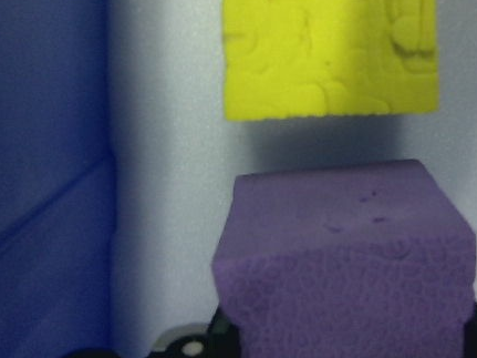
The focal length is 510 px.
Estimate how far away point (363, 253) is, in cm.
11.0
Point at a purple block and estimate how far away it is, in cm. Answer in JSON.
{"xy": [343, 267], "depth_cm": 11.0}
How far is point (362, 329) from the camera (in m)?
0.112
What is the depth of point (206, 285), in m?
0.209
